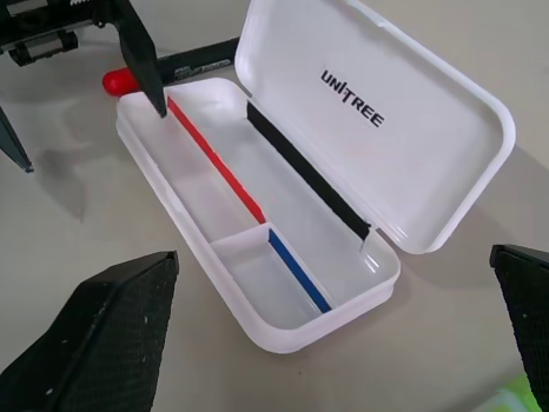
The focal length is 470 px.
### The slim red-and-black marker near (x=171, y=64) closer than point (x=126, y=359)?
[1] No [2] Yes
[1] No

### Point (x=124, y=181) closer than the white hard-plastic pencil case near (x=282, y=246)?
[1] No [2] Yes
[1] No

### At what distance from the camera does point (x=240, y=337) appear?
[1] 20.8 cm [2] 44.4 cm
[1] 20.8 cm

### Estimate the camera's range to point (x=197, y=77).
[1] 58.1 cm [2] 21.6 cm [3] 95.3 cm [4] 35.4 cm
[4] 35.4 cm

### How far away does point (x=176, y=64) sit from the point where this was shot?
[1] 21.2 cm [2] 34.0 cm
[2] 34.0 cm

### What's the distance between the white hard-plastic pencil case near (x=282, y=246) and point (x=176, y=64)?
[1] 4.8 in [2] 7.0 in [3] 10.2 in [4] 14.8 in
[2] 7.0 in

